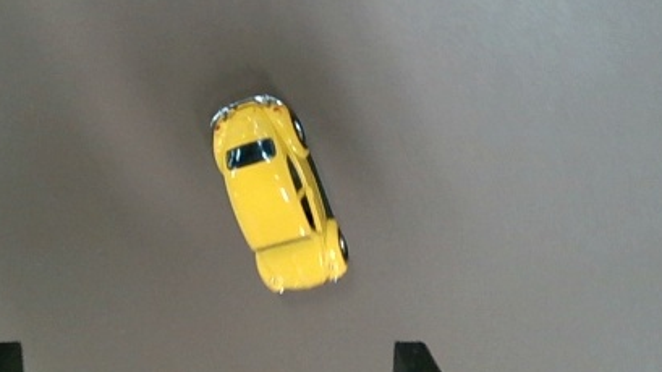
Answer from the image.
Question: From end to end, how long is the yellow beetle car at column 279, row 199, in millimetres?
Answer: Approx. 106 millimetres.

